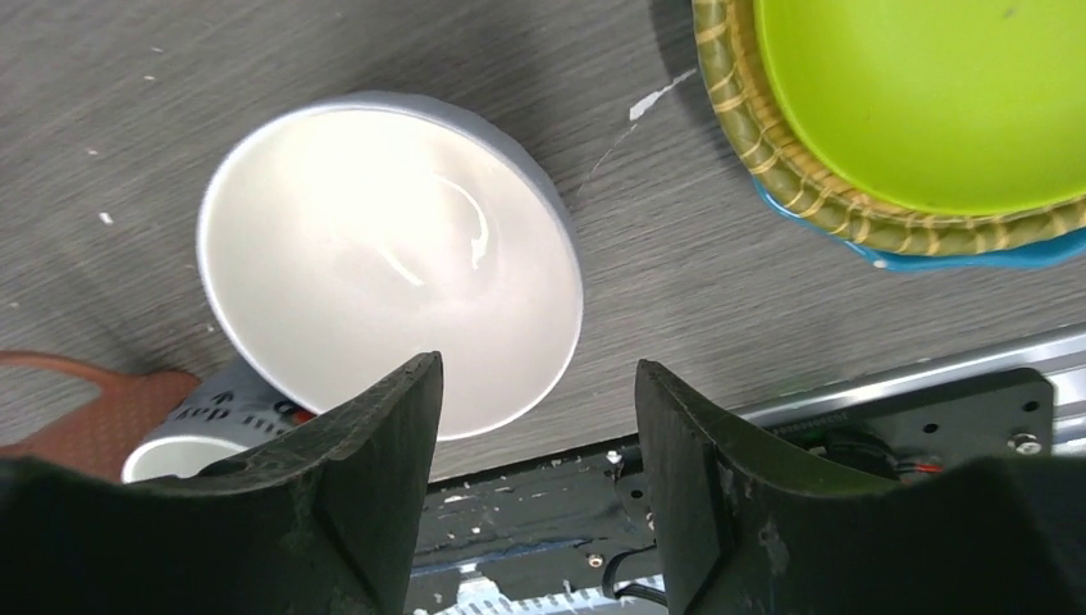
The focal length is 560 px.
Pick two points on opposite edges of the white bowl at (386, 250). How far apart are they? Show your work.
Real size ~ 11.3 cm
Edge pixels: (200, 218), (582, 300)
Size in pixels = sqrt((582 - 200)**2 + (300 - 218)**2) = 391 px
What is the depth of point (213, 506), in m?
0.048
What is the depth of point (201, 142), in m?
0.215
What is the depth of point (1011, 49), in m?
0.162
